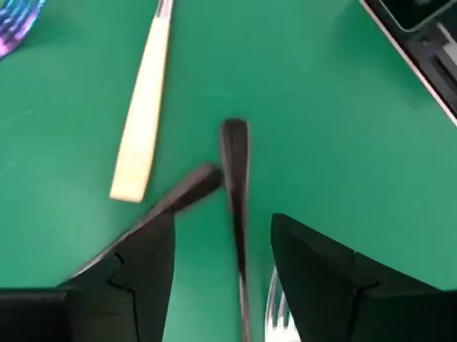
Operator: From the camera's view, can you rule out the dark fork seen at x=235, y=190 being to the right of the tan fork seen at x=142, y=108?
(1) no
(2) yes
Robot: (1)
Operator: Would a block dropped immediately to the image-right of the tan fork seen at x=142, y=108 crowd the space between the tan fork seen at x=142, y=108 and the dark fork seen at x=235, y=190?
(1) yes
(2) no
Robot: (1)
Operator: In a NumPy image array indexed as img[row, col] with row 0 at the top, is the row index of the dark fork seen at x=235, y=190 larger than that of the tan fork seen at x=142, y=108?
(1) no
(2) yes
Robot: (2)
